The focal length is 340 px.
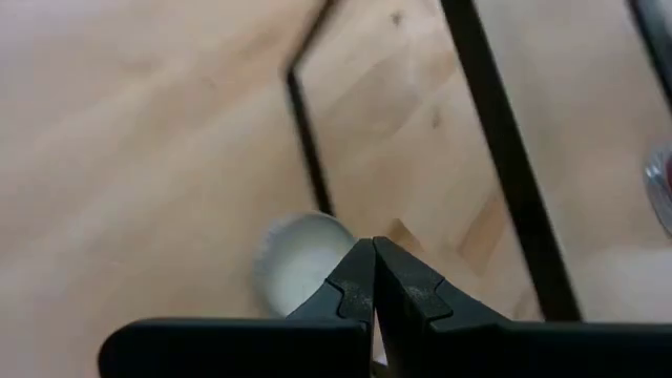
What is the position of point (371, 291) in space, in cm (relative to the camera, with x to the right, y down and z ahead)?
(0.7, 2.0, 6.8)

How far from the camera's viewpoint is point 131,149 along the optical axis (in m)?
0.18

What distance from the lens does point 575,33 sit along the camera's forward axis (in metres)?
0.45

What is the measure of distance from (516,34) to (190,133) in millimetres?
367

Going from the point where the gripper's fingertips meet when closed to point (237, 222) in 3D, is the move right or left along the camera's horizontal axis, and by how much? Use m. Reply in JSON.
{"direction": "left", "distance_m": 0.068}

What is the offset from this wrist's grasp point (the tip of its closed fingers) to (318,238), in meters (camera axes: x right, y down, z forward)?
(-0.022, 0.011, 0.107)

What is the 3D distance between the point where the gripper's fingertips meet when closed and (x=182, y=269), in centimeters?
11.8

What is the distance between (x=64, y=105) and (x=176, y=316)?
0.12 m

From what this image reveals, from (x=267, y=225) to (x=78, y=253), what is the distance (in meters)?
0.09

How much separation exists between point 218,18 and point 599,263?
426 mm

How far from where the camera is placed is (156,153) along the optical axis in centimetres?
18.6

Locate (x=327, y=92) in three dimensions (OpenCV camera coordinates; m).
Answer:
(-0.008, -0.071, 0.245)

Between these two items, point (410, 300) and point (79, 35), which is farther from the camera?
point (79, 35)

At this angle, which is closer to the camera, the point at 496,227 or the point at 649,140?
the point at 496,227

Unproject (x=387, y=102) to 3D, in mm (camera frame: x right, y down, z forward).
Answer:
(39, -71, 269)

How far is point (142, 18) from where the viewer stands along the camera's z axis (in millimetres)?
197

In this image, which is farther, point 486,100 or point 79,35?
point 486,100

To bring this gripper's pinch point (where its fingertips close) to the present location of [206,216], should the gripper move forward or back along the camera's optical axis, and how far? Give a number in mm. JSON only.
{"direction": "forward", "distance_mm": 81}

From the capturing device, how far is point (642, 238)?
412mm

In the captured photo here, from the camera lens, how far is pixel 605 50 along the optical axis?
1.557 ft

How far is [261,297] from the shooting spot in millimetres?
195

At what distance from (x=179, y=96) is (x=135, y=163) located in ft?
0.15

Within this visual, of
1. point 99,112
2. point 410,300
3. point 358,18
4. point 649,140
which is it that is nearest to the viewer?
point 410,300

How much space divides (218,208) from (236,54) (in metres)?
0.10

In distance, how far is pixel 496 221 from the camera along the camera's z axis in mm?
298

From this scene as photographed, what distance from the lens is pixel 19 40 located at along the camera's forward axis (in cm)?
16.8

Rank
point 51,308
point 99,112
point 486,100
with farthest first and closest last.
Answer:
1. point 486,100
2. point 99,112
3. point 51,308
